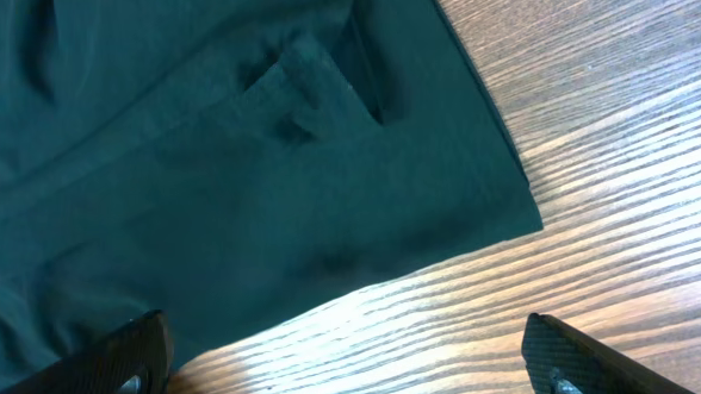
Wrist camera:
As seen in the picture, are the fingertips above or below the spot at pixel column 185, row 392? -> Above.
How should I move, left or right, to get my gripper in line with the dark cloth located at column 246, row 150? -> Left.
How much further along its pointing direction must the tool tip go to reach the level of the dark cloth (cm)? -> 14.5 centimetres.
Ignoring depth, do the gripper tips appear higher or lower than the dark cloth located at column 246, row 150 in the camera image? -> Lower.
